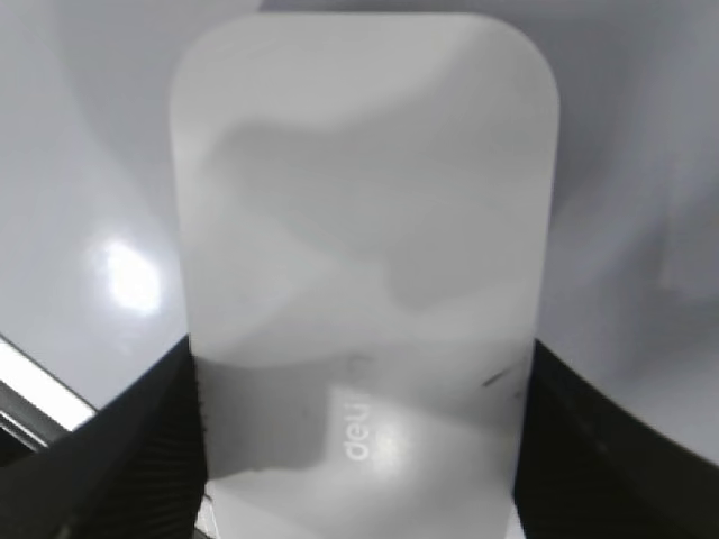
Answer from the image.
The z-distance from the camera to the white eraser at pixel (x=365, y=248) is 9.1 cm.
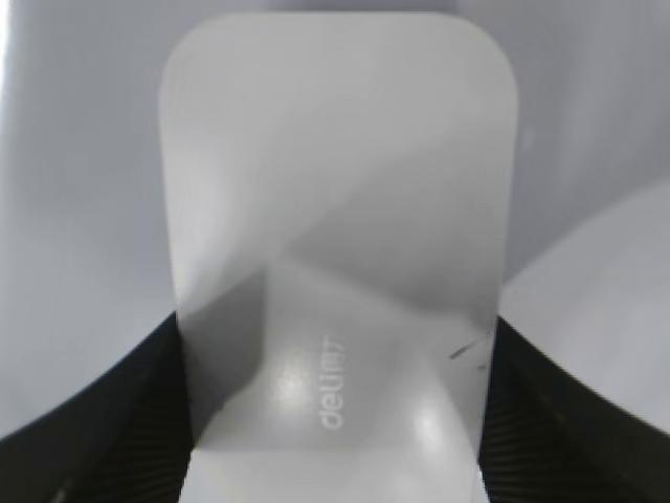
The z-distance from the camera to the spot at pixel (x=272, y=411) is 10.3 cm.
